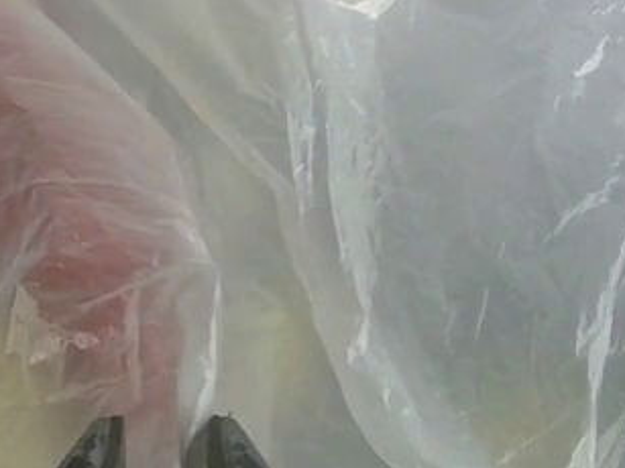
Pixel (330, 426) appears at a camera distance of 17 centimetres.
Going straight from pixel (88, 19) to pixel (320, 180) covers 6 centimetres.
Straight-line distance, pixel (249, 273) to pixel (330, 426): 3 centimetres.
